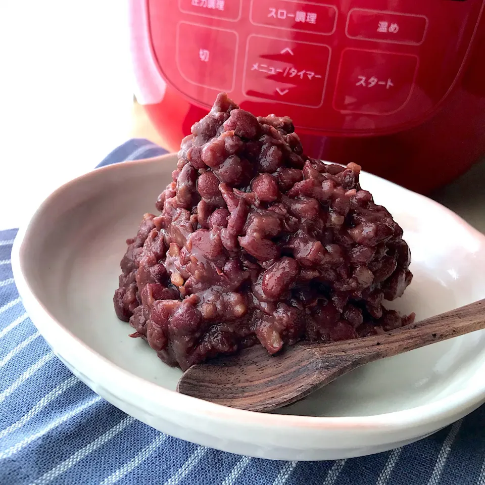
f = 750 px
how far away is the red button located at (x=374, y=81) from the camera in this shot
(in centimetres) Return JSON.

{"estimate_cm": 30.1}

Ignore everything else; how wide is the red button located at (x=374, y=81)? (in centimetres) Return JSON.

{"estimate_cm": 3.3}

